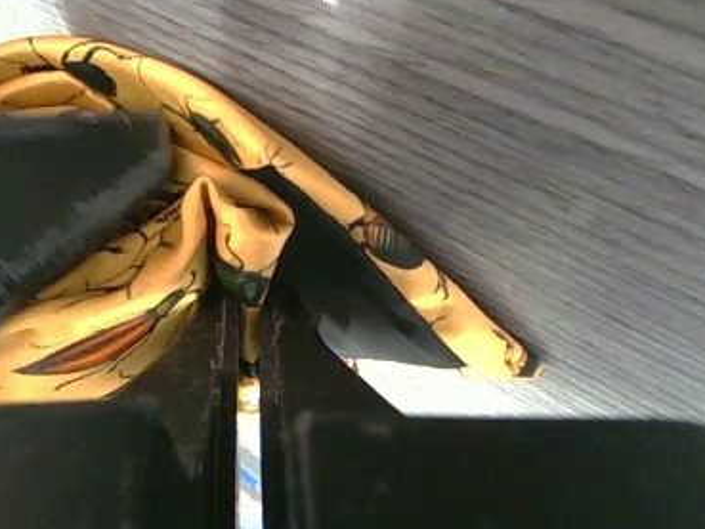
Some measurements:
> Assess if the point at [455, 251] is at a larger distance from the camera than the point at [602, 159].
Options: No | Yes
Yes
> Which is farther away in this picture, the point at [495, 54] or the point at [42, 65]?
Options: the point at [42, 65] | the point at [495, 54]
the point at [42, 65]
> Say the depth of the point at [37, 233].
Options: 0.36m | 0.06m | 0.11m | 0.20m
0.11m
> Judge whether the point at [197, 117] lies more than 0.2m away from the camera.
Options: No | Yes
No
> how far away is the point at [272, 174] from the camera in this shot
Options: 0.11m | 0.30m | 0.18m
0.11m
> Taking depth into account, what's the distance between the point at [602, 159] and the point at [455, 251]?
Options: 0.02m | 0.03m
0.03m
